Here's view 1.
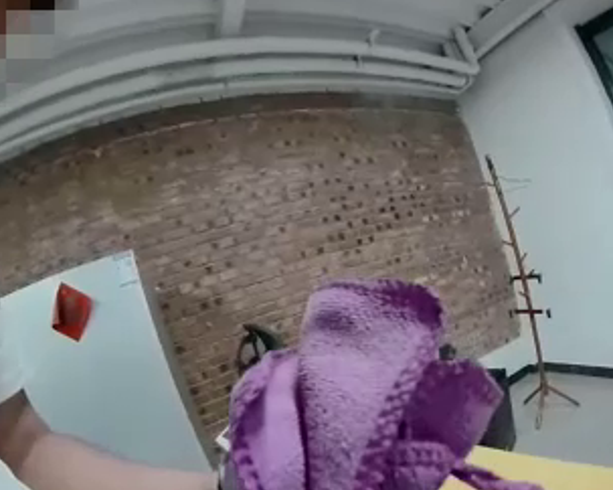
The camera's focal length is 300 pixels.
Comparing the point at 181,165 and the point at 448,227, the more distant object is the point at 448,227.
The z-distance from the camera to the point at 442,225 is 2.22m.
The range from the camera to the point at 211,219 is 1.76m.
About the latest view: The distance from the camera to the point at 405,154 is 2.29m.
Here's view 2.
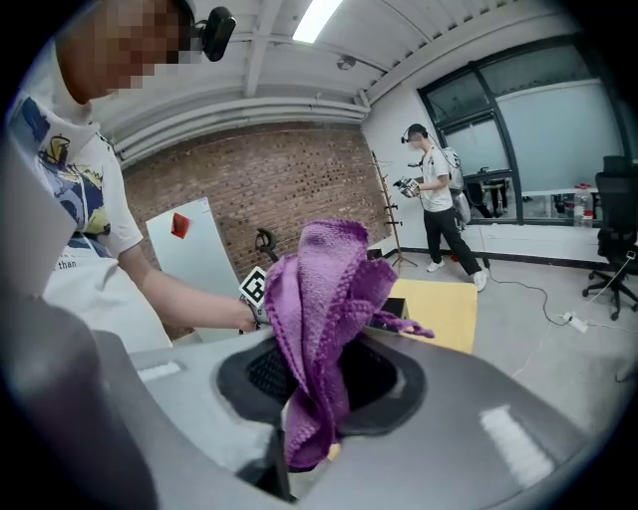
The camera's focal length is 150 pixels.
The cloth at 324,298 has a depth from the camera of 0.07m.
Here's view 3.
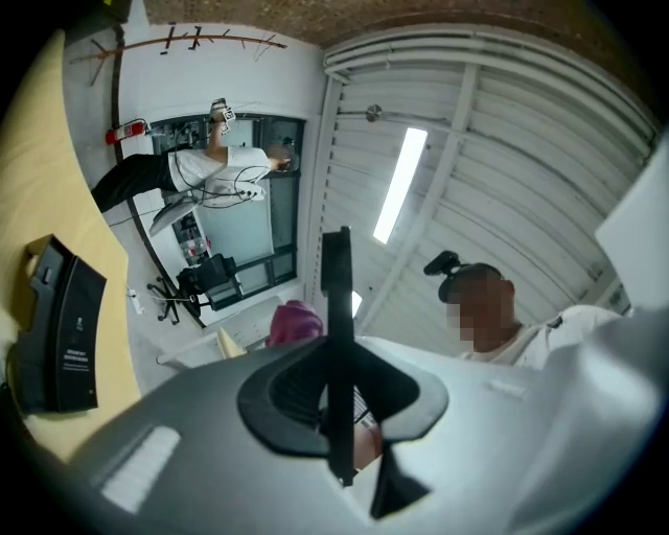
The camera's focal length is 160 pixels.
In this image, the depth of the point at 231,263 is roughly 2.11m.
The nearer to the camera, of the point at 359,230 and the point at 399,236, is the point at 399,236.
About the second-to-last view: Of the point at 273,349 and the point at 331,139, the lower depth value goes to the point at 273,349.
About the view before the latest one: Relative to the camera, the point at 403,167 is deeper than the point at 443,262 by 0.30m.
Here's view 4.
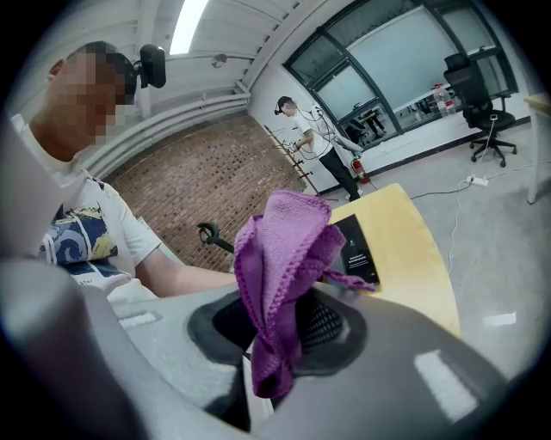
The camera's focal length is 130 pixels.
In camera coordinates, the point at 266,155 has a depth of 2.37m.
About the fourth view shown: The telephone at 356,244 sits 0.30m from the camera.
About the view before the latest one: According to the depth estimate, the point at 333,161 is 2.31m from the camera.
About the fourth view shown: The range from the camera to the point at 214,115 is 1.82m.
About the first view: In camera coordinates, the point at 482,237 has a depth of 2.31m.
